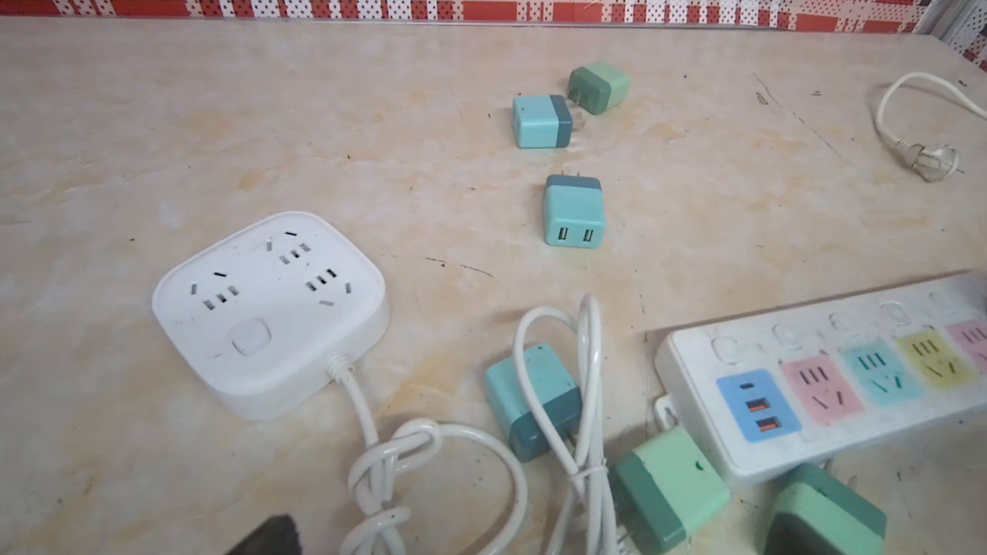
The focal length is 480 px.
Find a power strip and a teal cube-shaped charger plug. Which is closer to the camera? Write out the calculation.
Power strip: at (791, 385), depth ~ 25.8 cm
Teal cube-shaped charger plug: at (574, 200), depth ~ 33.6 cm
Depths: 25.8 < 33.6
Closer: power strip
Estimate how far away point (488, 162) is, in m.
0.391
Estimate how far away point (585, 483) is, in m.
0.214
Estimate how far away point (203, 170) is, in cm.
34.8
